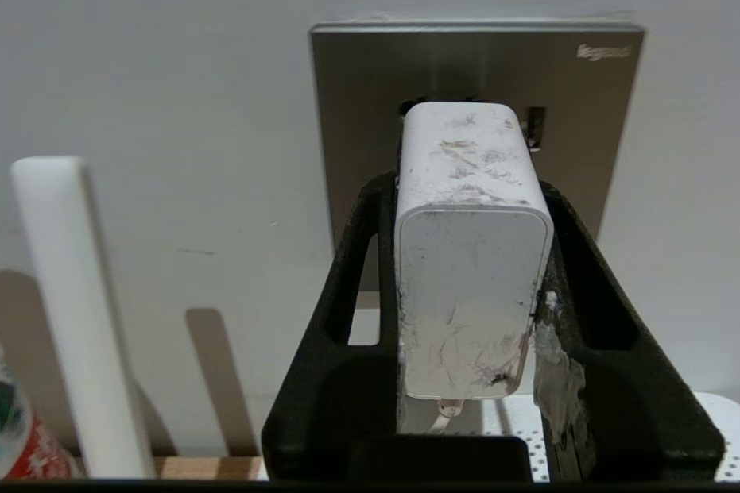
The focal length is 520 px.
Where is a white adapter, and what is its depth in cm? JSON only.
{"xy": [470, 255], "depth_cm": 10.1}
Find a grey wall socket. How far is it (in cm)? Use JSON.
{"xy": [382, 80], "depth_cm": 13.3}
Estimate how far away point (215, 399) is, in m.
0.217
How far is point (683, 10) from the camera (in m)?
0.135
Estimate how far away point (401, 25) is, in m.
0.131
